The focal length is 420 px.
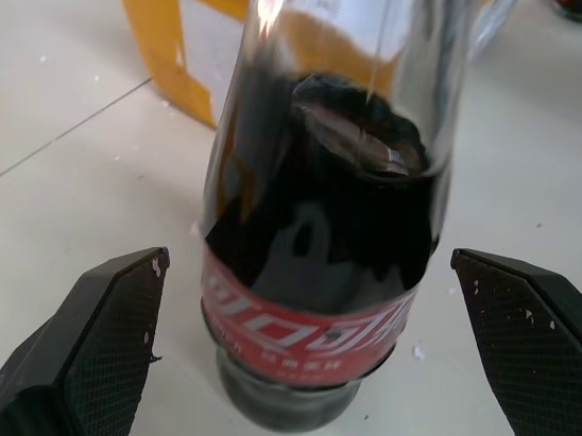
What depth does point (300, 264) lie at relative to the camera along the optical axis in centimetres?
7.4

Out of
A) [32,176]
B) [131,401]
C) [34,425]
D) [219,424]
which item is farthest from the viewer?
[32,176]

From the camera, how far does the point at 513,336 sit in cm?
8.0

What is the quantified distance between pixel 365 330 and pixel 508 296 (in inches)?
1.14

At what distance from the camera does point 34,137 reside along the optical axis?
245 millimetres

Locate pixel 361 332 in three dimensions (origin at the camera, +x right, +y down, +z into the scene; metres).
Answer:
(0.015, 0.025, 0.091)

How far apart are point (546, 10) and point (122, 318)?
434 mm

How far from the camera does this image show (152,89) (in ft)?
0.882

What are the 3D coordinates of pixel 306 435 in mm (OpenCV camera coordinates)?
(6, 82, 155)

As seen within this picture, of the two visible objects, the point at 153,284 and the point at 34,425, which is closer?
the point at 34,425

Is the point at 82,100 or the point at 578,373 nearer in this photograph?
the point at 578,373

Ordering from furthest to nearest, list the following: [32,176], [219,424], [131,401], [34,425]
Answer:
[32,176], [219,424], [131,401], [34,425]

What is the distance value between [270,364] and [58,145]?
0.696ft

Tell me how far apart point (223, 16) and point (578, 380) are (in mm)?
171

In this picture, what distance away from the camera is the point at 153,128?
0.251m

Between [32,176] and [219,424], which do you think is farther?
[32,176]

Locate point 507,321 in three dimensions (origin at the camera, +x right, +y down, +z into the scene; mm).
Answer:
(42, 20, 82)

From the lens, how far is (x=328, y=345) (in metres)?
0.090

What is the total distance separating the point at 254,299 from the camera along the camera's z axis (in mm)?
85

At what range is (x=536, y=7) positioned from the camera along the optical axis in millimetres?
370

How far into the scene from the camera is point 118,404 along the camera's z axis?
0.069 metres

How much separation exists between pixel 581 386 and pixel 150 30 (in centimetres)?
22.4
